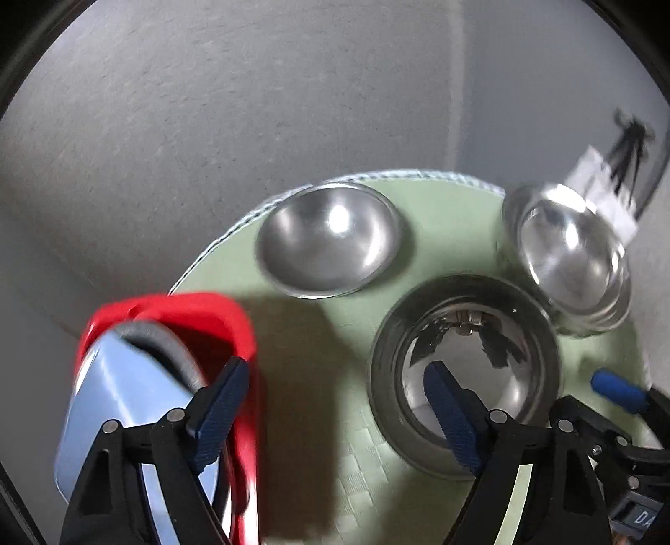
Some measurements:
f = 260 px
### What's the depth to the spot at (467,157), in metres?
Estimated at 1.199 metres.

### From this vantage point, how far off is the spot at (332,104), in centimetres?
The spot at (332,104) sits about 90.6 centimetres away.

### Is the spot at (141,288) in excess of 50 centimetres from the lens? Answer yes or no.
yes

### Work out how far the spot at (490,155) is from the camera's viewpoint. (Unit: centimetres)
The camera is 103.7 centimetres from the spot at (490,155).

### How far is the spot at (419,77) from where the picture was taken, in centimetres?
I'd estimate 93.1 centimetres.

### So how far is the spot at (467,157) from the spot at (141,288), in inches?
Around 73.7 inches, point to point.

